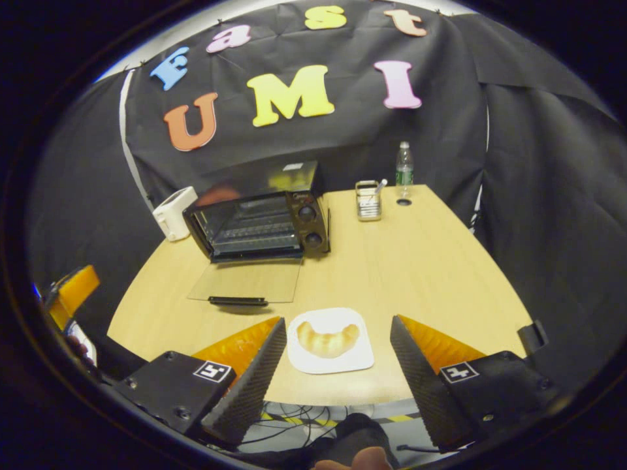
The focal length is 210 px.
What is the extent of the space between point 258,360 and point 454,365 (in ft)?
0.316

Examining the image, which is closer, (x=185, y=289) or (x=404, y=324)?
(x=404, y=324)

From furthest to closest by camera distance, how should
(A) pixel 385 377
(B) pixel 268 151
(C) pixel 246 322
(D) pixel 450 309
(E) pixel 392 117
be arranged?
(B) pixel 268 151
(E) pixel 392 117
(C) pixel 246 322
(D) pixel 450 309
(A) pixel 385 377

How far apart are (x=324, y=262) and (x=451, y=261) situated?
0.305m

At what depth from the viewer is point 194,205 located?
0.464 metres

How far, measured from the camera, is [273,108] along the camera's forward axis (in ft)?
2.461

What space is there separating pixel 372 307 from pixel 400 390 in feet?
0.618

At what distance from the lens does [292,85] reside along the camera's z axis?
0.681 metres

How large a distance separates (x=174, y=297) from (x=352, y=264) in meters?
0.501

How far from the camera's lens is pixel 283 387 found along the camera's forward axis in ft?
0.803

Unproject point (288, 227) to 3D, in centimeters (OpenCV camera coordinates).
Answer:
(-6.3, -2.1, 51.8)

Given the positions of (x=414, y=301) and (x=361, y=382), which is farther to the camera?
(x=414, y=301)

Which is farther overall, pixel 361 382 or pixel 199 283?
pixel 199 283

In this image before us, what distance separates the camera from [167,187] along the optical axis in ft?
2.738

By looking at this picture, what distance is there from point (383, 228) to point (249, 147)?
2.337ft

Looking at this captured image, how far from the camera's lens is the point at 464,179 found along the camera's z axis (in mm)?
823

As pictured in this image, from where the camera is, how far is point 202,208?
452 mm

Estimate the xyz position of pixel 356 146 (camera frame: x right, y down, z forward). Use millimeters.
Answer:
(178, -438, 819)

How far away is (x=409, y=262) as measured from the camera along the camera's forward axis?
0.438 meters

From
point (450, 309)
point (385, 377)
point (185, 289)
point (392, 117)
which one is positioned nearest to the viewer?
point (385, 377)

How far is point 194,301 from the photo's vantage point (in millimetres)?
439

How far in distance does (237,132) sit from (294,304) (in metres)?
0.854

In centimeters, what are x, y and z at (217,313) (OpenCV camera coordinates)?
(-22.0, 19.4, 40.4)
